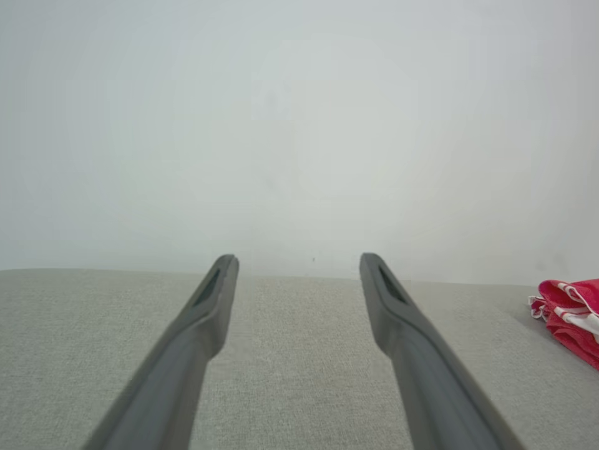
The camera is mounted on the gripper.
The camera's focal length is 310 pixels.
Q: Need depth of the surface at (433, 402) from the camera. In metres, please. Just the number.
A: 0.060
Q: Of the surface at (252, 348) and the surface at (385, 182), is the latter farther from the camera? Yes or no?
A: yes
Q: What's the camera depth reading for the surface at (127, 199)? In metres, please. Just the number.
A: 0.598
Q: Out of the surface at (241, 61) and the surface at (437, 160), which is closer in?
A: surface at (241, 61)
